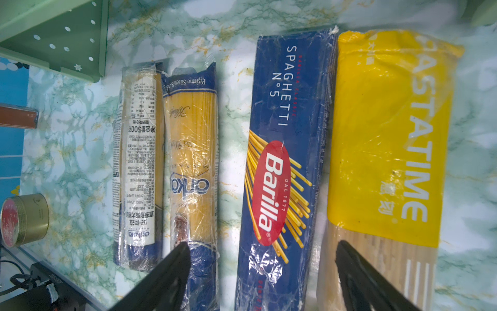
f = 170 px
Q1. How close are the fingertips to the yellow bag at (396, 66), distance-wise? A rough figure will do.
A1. The gap is 153 mm.

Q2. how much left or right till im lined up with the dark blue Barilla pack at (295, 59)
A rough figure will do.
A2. About 31 mm right, I think.

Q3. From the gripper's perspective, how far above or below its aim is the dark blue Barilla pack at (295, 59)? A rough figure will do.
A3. Offset is 86 mm up.

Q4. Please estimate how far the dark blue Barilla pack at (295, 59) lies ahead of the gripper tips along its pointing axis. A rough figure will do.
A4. Approximately 108 mm.

